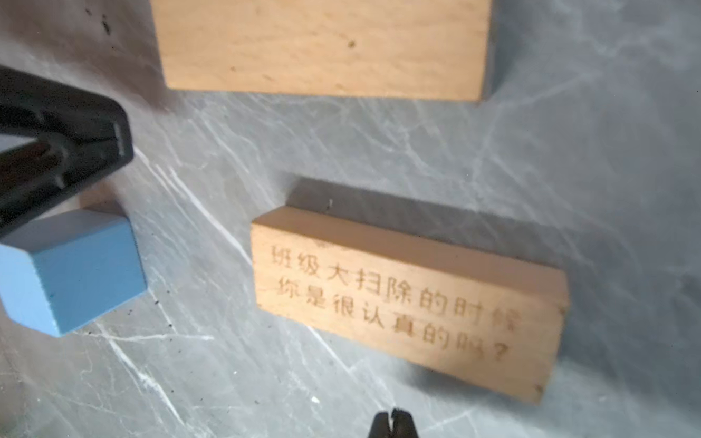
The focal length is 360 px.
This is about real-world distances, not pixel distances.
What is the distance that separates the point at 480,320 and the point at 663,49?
5.7 centimetres

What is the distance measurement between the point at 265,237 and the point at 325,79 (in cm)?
4.0

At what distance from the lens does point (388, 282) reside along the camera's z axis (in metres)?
0.080

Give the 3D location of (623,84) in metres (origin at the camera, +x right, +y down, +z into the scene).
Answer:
(0.050, -0.023, 0.060)

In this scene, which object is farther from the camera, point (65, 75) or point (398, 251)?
point (65, 75)

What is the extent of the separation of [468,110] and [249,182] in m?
0.066

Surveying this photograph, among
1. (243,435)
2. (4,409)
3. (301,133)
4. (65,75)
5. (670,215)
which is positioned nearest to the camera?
(670,215)

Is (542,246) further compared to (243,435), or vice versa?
(243,435)

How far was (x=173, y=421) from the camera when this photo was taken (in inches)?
7.04

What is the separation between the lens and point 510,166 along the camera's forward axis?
0.073 metres

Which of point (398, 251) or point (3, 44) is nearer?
point (398, 251)

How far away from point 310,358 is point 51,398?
0.216 m

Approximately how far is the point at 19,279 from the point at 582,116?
16.6 cm

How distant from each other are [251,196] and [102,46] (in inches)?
2.53

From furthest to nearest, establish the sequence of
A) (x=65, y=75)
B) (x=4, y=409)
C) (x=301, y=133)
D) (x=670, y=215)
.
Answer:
(x=4, y=409), (x=65, y=75), (x=301, y=133), (x=670, y=215)

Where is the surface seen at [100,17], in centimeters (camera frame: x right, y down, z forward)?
(-7.3, -5.6, 11.7)

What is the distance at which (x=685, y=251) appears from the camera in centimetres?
6.2

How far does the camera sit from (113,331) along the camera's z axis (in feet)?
0.577

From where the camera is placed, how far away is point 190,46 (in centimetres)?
8.6

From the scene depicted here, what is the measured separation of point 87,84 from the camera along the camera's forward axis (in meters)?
0.129

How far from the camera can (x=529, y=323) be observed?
6.7 cm

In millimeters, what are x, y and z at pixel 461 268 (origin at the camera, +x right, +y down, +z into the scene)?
(25, 10, 75)

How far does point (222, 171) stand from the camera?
4.45 inches
